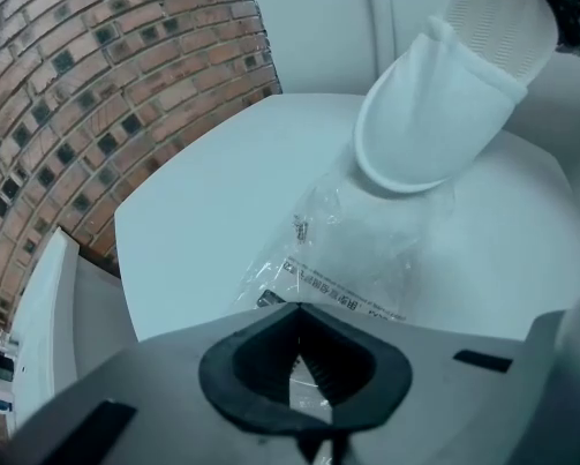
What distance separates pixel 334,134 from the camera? 25.4 centimetres.
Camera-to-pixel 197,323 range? 13.6 centimetres.
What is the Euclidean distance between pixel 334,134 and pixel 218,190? 20.4 centimetres.
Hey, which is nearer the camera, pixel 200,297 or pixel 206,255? Pixel 200,297.
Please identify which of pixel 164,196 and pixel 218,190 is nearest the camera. Pixel 218,190.
